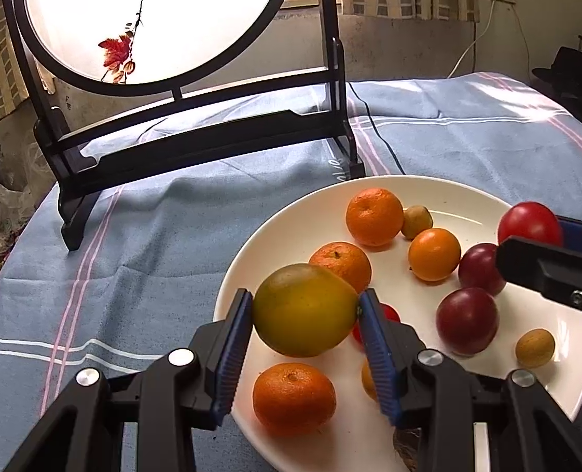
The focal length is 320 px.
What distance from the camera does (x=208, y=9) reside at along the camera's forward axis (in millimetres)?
244

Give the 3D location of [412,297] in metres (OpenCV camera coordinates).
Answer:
(0.085, 0.044, 0.211)

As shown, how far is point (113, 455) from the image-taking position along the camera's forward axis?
56 millimetres

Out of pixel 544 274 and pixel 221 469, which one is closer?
pixel 544 274

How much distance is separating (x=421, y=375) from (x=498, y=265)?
58mm

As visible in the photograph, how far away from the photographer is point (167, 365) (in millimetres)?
75

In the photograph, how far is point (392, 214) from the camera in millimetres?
228

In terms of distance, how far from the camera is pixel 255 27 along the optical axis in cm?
26.7

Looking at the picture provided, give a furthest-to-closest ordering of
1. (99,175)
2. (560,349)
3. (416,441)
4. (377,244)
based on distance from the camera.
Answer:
(99,175), (377,244), (560,349), (416,441)

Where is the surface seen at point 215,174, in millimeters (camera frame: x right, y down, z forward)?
(-90, -72, 367)

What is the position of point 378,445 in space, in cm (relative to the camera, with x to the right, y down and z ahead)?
(4.7, 11.7, 14.3)

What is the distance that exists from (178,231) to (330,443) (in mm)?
236

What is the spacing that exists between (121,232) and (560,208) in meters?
0.47

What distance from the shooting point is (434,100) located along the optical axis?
1.483 feet

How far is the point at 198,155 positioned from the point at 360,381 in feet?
0.93

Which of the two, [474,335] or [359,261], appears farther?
[359,261]

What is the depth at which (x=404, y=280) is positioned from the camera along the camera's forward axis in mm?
223

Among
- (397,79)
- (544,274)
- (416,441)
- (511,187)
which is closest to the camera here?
(544,274)

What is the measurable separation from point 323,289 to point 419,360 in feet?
0.15

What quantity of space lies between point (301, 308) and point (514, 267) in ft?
0.26

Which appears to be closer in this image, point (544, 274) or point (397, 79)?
point (544, 274)

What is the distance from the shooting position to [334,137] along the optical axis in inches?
13.73

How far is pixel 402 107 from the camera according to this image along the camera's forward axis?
0.44m
